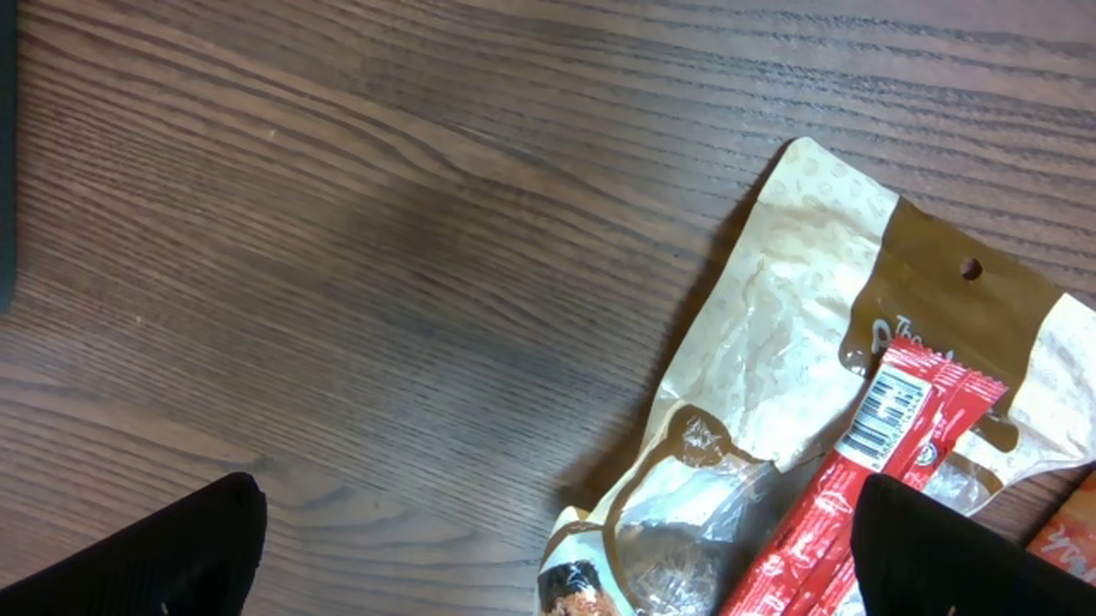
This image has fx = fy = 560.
1. What's the physical length of the barcode (millimetres)? Format: JSON
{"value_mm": 32}
2. Find the depth of the barcode. Measure in millimetres. Format: JSON
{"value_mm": 172}
